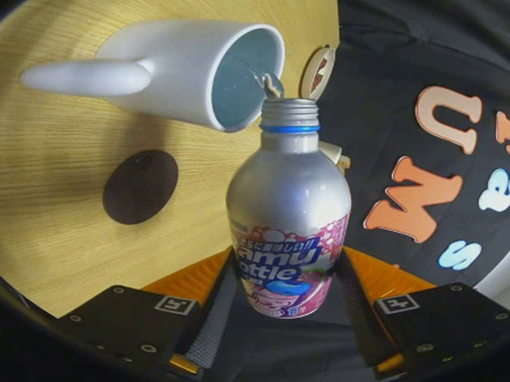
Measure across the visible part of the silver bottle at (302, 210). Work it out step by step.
Actual span ≈ 6.0 cm
Opposite edges: (227, 195), (347, 219)
Span in pixels = √((347 − 227)² + (219 − 195)²) = 122 px
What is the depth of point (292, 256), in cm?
10.8
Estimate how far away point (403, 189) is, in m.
0.668
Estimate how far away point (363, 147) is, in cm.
68.1
